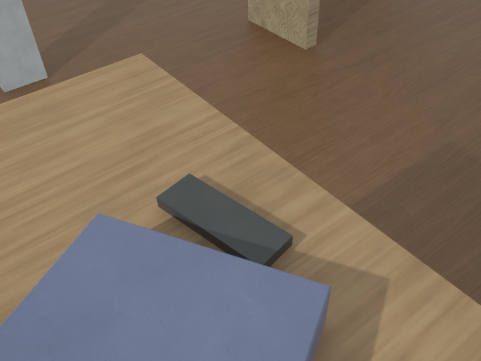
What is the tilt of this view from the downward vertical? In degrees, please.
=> 47°.
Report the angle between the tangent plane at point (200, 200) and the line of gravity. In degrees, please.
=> 90°.
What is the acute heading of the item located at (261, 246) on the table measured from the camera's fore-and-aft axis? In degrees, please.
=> 47°.
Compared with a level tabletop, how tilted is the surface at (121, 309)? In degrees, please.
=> 0°.
